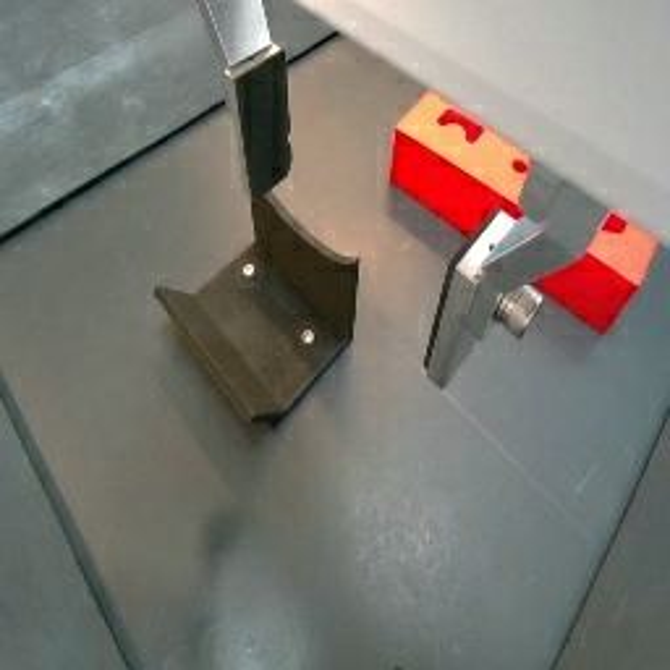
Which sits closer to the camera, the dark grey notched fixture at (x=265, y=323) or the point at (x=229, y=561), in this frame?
The point at (x=229, y=561).
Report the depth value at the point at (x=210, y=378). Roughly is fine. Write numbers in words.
Three hundred twenty-six millimetres.
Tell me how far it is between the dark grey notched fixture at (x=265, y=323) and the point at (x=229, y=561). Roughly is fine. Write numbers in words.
One hundred forty-one millimetres.
